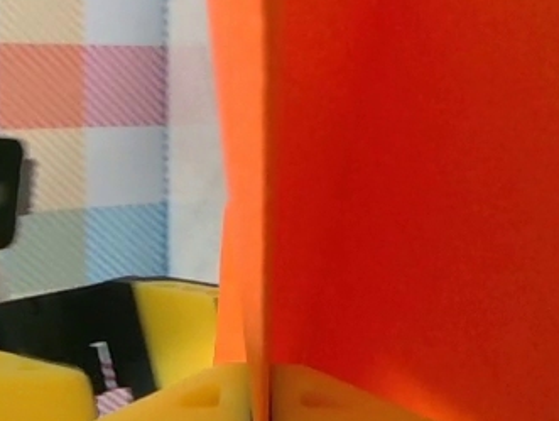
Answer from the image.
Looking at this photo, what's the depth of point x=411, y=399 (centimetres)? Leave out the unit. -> 16
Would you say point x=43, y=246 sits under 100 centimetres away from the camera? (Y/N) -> Y
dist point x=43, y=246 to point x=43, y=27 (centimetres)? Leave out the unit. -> 22
